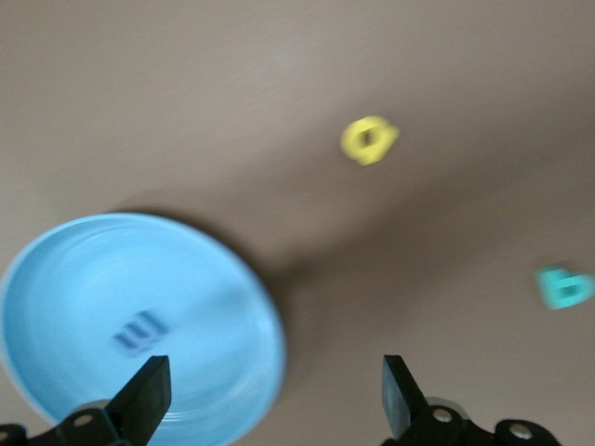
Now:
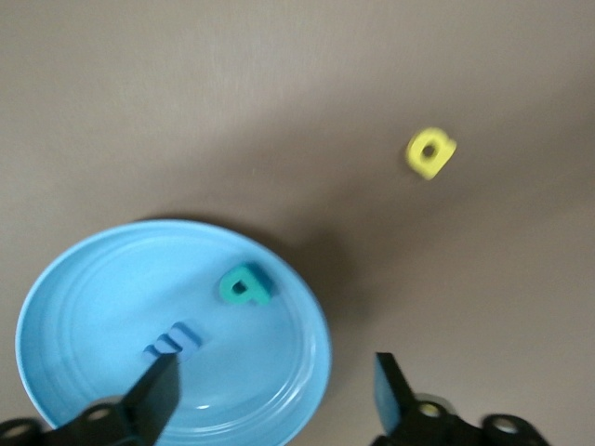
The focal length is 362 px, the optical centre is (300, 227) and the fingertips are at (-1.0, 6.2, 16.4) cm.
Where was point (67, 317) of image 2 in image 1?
[43, 307]
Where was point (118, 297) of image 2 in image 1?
[87, 287]
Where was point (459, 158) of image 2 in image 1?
[403, 143]
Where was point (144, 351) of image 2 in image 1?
[112, 338]
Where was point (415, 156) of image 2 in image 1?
[351, 145]
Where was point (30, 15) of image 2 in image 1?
out of view
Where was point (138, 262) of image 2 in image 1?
[103, 254]
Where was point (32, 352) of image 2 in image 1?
[16, 341]
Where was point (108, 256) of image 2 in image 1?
[75, 248]
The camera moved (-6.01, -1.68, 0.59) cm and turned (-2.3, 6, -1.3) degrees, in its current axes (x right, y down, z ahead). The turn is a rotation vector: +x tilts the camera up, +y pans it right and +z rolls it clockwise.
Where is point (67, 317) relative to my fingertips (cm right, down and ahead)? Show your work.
Match in image 1: (43, 307)
Lens distortion: small
Without the rotation = (43, 307) rotated by (2.3, -6, 1.3) degrees = (-18, 291)
Disparity in x = -18 − 67 = -85 px
Pixels from centre = -18 − 300 = -318 px
Depth = (focal length × move right − pixels from centre × move ahead) ÷ disparity = (362 × (-6.01) − (-318) × 0.59) ÷ (-85) = (-2175.62 − (-187.62)) ÷ (-85) = -1988 ÷ (-85) = 23.4 cm
Right of the camera ≈ -15.3 cm
Down from the camera ≈ 5.9 cm
Offset = (right, down, depth) − fingertips = (-15.3, 5.9, 23.4) − (-1.0, 6.2, 16.4) = (-14.3, -0.3, 7.0) cm
Would closing now pinch that exact spot? no
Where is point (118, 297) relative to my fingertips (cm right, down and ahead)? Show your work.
Match in image 1: (87, 287)
Lens distortion: small
Without the rotation = (87, 287) rotated by (2.3, -6, 1.3) degrees = (33, 270)
Disparity in x = 33 − 118 = -85 px
Pixels from centre = 33 − 300 = -267 px
Depth = (focal length × move right − pixels from centre × move ahead) ÷ disparity = (362 × (-6.01) − (-267) × 0.59) ÷ (-85) = (-2175.62 − (-157.53)) ÷ (-85) = -2018.09 ÷ (-85) = 23.7 cm
Right of the camera ≈ -12.0 cm
Down from the camera ≈ 4.7 cm
Offset = (right, down, depth) − fingertips = (-12.0, 4.7, 23.7) − (-1.0, 6.2, 16.4) = (-11.0, -1.5, 7.3) cm
Would closing now pinch that exact spot? no
